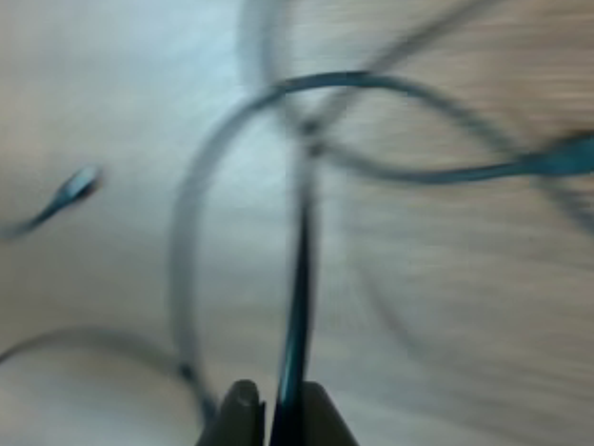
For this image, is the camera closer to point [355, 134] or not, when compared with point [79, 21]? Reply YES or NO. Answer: YES
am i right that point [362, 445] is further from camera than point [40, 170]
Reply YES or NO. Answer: NO
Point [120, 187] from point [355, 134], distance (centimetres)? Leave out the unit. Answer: 12.5
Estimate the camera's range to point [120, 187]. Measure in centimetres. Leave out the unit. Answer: 29.7
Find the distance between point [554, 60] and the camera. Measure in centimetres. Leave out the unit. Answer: 20.0
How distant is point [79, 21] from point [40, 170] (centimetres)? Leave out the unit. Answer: 8.1
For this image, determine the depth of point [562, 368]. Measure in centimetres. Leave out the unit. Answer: 21.0
